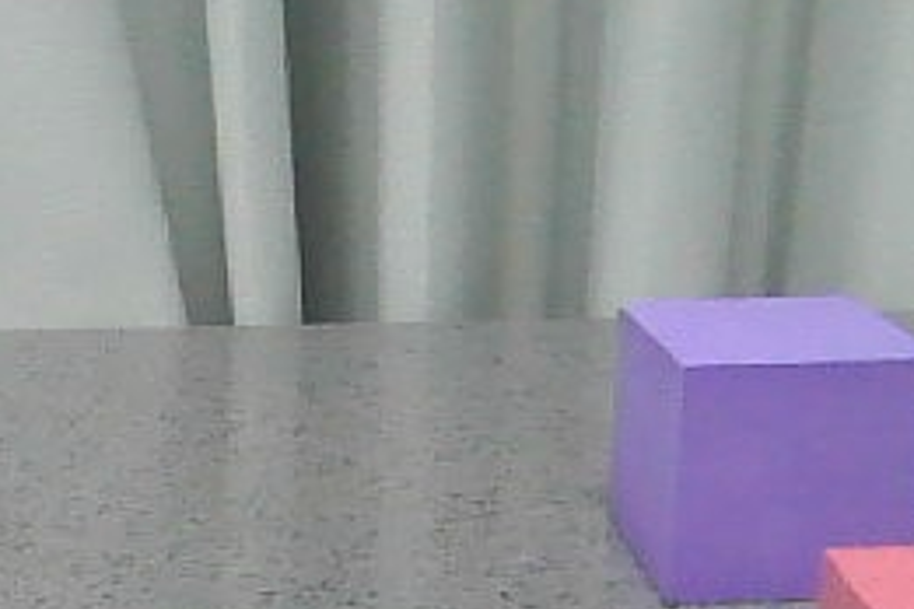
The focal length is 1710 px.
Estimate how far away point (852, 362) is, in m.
0.39
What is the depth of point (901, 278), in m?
0.68
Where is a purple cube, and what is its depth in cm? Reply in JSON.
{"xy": [779, 418], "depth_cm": 39.3}
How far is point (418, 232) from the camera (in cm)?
65.3
